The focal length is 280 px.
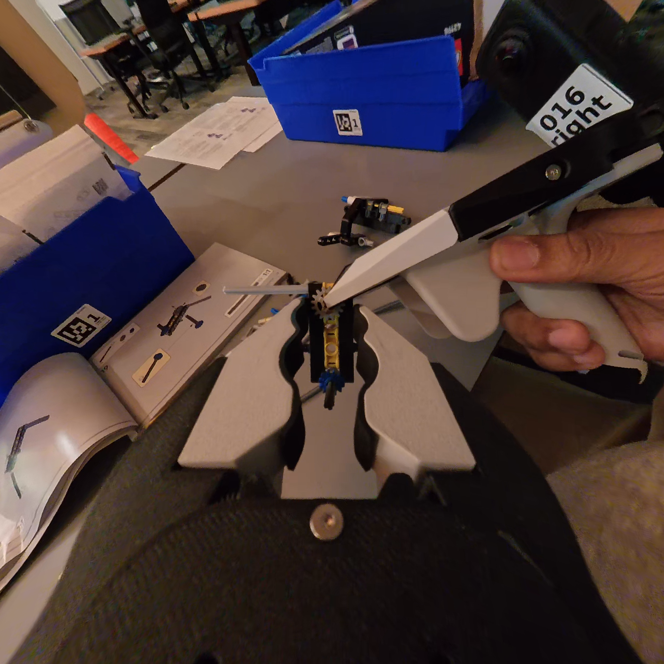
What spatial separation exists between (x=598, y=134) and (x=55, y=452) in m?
0.352

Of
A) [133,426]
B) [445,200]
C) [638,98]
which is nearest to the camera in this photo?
[638,98]

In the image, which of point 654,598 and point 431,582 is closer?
point 431,582

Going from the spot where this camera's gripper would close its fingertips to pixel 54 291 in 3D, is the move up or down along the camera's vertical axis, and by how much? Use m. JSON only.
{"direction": "up", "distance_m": 0.022}

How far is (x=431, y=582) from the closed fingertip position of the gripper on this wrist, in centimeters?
12.3

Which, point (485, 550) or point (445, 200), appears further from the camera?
point (445, 200)

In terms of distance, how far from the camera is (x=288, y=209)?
1.147ft

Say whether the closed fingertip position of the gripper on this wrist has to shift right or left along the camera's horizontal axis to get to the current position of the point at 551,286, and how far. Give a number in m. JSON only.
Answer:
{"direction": "right", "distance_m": 0.104}

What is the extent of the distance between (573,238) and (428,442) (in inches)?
4.13

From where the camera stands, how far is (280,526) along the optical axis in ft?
0.163

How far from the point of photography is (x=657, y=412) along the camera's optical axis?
172 millimetres

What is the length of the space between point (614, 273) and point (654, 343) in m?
0.054

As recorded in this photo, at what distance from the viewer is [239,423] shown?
73 mm

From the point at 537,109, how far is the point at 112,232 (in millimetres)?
337

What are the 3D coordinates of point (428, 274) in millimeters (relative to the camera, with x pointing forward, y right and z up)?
(125, 43, 26)

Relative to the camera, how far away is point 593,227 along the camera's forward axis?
124 mm

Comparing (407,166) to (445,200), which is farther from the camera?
(407,166)

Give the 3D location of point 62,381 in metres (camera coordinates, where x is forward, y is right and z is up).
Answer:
(0.240, -0.232, -0.043)

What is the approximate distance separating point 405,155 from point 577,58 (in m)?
0.240

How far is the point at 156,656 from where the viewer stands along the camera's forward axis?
0.121 feet

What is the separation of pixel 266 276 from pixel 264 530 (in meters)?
0.261

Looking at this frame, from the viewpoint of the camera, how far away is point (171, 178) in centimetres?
49.4

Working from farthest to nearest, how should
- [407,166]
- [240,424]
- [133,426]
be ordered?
[407,166] → [133,426] → [240,424]

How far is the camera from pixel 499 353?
199 millimetres

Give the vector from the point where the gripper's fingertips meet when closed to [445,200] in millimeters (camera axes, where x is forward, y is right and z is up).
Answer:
(132, 116, 120)

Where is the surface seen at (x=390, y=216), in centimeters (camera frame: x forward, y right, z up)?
(26.1, 5.5, 10.8)

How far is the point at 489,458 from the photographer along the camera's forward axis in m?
0.065
